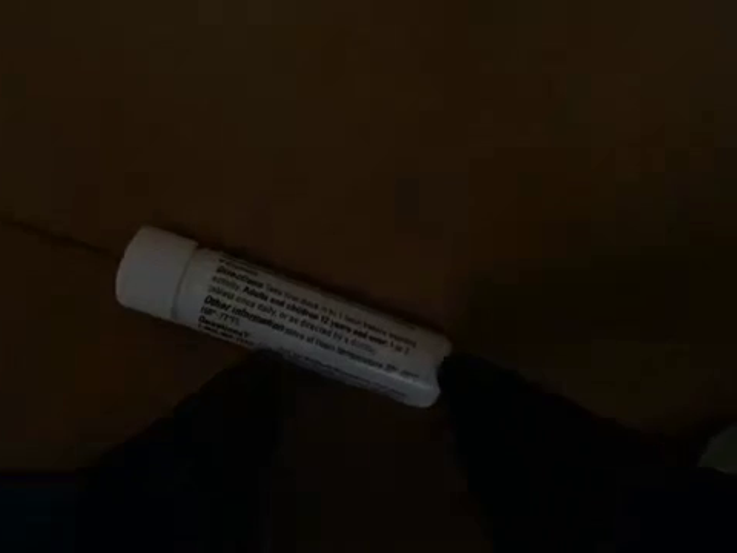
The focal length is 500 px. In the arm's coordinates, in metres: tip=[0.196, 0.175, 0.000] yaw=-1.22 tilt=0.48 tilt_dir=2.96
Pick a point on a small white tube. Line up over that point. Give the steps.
Small white tube: at (277, 321)
Going straight down, the gripper lands at: (370, 367)
Error right in the image ≈ -0.020 m
Error up in the image ≈ 0.013 m
Image right, in the arm's axes = (cos(yaw), sin(yaw)) = (cos(-1.22), sin(-1.22)) = (0.344, -0.939)
Image up, in the arm's axes = (-sin(yaw), cos(yaw)) = (0.939, 0.344)
Move = error right * image right + error up * image up = -0.020 * (0.344, -0.939) + 0.013 * (0.939, 0.344) = (0.005, 0.023) m
New position = tip + move = (0.196, 0.175) + (0.005, 0.023) = (0.201, 0.198) m
Distance to move = sqrt(0.005^2 + 0.023^2) = 0.024 m
Lined up before moving (within 0.02 m)? 0.024 >= 0.02, so no
